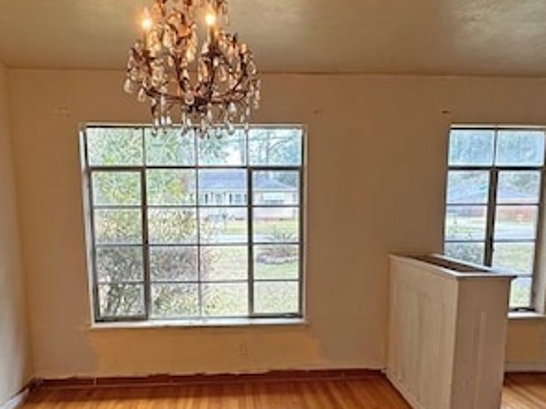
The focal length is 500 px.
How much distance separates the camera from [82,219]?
3.84 meters

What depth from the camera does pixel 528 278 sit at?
4327 millimetres

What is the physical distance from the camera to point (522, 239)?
431 cm

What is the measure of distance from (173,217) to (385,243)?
175 centimetres

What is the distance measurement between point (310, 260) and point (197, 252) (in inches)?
36.3

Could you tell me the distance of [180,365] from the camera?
3.93 metres

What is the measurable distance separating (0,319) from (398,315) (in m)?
2.94

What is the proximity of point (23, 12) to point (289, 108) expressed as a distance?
1946 millimetres

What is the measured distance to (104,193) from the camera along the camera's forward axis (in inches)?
156

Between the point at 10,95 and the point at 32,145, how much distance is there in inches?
14.9

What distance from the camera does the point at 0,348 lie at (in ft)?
10.9

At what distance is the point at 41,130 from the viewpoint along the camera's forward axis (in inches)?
150

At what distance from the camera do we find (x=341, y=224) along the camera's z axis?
407 cm

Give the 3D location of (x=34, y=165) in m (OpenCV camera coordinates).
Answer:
(-1.80, -0.26, 3.81)

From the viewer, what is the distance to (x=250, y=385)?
12.6ft

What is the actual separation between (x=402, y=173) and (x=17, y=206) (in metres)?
3.00

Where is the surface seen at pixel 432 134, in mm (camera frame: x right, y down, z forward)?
(1271, -525, 4152)

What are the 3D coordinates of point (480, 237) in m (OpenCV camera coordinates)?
(1.76, 0.31, 4.28)
